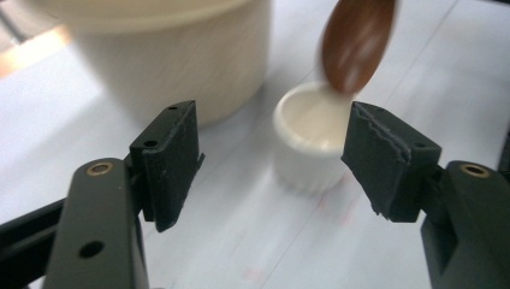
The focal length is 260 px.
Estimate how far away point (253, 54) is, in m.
0.222
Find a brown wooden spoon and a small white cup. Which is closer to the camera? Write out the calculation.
Brown wooden spoon: pixel (359, 28), depth ≈ 18.4 cm
Small white cup: pixel (312, 111), depth ≈ 21.4 cm
Comparison: 18.4 < 21.4
Closer to the camera: brown wooden spoon
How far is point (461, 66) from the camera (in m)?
0.308
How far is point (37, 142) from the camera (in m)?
0.256
